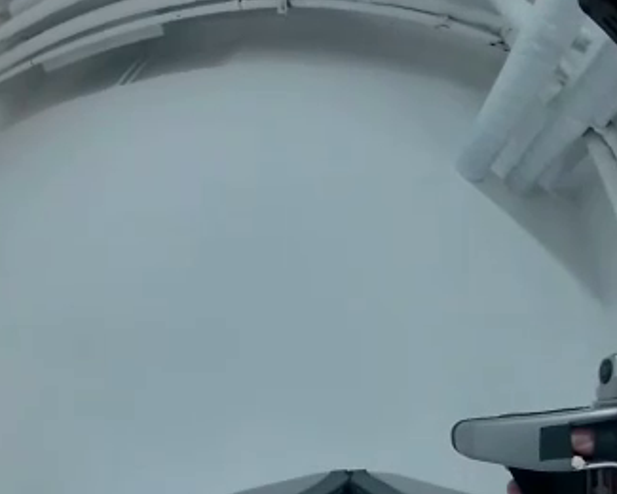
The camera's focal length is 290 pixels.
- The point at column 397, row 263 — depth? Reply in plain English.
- That's 0.789 m.
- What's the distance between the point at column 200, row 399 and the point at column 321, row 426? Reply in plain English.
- It's about 0.309 m.
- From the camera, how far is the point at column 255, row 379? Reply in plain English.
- Somewhere near 0.643 m.
